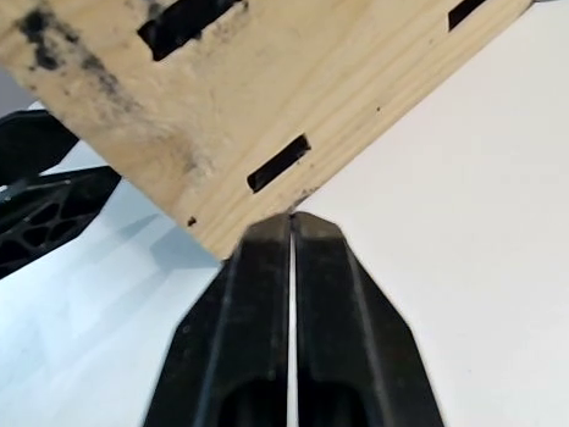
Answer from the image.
How far are the surface at <214, 39> and the surface at <101, 398> from each other in inches?
6.7 in
So how far is the surface at <106, 236> from the surface at <337, 162> in inches?
7.0 in
Please report the distance between the lens and the surface at <214, 39>. Answer in inches.
5.2 in
Find the real distance, not the image one, between the surface at <279, 144> and the surface at <182, 45>. Answer in inches.
2.5 in
